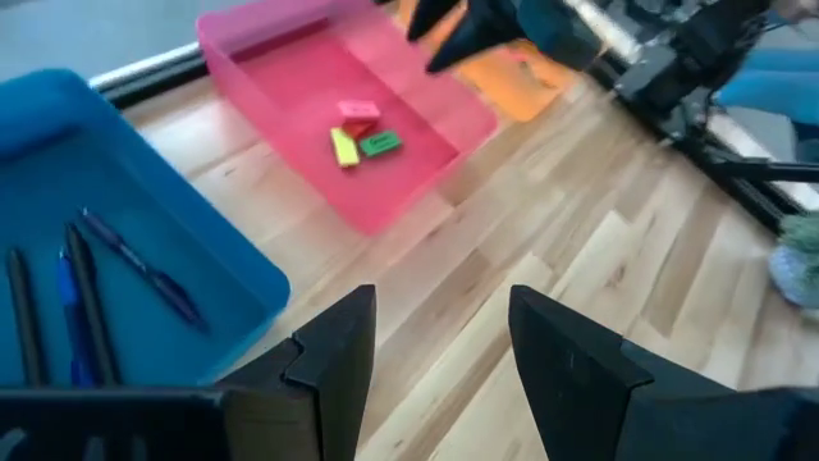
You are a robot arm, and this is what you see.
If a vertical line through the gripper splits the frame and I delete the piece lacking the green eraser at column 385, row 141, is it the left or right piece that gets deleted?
Right
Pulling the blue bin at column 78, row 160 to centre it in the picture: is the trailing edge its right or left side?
Left
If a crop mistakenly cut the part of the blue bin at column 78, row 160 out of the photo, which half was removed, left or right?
Left
